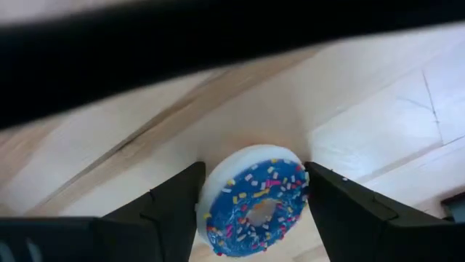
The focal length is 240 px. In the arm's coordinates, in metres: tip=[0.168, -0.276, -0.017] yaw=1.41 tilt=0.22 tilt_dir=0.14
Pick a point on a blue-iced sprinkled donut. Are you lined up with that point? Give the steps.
Blue-iced sprinkled donut: at (253, 204)
Where the gripper would land: (256, 175)
Error right in the picture ≈ -0.004 m
Error up in the picture ≈ 0.006 m, ignoring height (the point only appears below the landing spot because of the viewpoint)
Picture right, in the arm's axes = (cos(yaw), sin(yaw)) = (cos(1.41), sin(1.41)) = (0.160, 0.987)
Picture up, in the arm's axes = (-sin(yaw), cos(yaw)) = (-0.987, 0.160)
Move = error right * picture right + error up * picture up = -0.004 * (0.160, 0.987) + 0.006 * (-0.987, 0.160) = (-0.007, -0.003) m
Target = tip + move = (0.168, -0.276) + (-0.007, -0.003) = (0.161, -0.279) m
Length of the move = sqrt((-0.007)^2 + (-0.003)^2) = 0.008 m
Lined up (within 0.02 m)? 0.008 < 0.02, so yes
